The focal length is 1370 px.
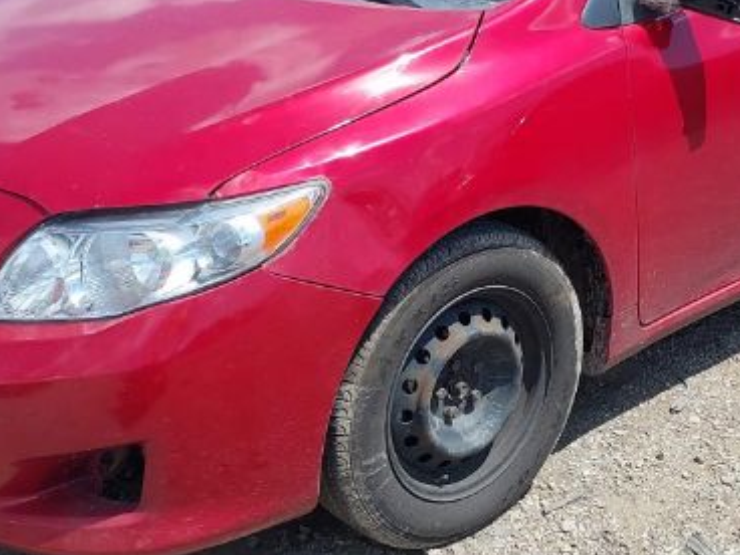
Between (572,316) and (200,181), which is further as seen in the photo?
(572,316)

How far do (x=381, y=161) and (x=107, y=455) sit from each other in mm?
786

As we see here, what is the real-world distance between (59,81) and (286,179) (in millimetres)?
632

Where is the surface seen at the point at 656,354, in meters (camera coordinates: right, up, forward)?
(0.86, -0.23, 4.09)

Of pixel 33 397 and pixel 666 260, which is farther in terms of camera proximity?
pixel 666 260

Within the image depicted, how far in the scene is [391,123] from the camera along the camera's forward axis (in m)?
2.78

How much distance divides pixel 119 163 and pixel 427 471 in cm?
101

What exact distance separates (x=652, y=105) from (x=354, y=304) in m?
0.95

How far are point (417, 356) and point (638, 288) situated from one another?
682 mm

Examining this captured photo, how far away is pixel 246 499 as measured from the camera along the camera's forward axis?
110 inches

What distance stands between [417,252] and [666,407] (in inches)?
51.5

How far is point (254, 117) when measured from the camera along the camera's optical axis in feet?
9.02

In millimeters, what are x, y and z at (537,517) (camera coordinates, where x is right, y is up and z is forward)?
(409, -582, 3345)

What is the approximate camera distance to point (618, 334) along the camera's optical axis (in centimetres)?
337

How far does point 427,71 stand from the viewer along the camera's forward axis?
2879 mm

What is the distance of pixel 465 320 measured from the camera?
3.06 metres

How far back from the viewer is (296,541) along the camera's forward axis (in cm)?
327

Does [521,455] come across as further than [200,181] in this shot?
Yes

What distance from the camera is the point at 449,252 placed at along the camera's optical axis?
290 centimetres

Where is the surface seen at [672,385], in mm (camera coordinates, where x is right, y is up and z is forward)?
(873, -311, 3925)

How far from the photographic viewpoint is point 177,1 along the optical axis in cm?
329
